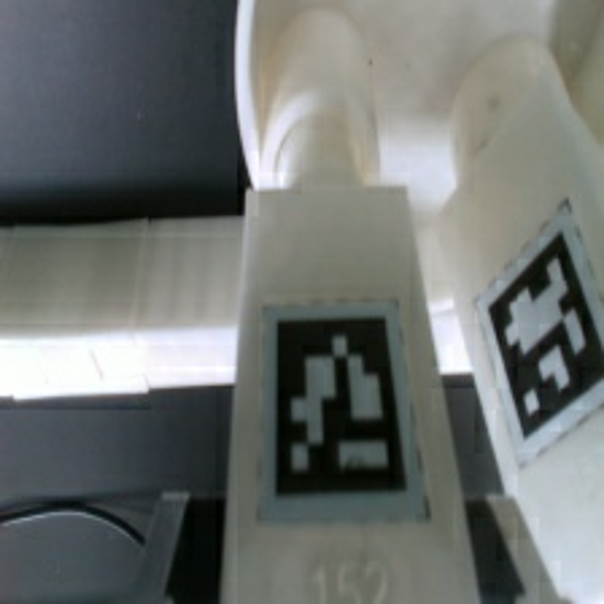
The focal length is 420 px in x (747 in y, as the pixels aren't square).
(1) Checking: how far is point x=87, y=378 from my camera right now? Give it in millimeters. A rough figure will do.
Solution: 157
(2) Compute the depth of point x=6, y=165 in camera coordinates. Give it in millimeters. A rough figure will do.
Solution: 152
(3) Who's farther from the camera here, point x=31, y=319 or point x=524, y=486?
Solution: point x=31, y=319
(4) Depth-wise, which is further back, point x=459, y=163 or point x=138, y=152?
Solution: point x=138, y=152
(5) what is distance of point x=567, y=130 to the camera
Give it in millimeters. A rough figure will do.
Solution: 97
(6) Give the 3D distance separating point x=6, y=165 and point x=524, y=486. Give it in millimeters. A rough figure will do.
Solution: 174
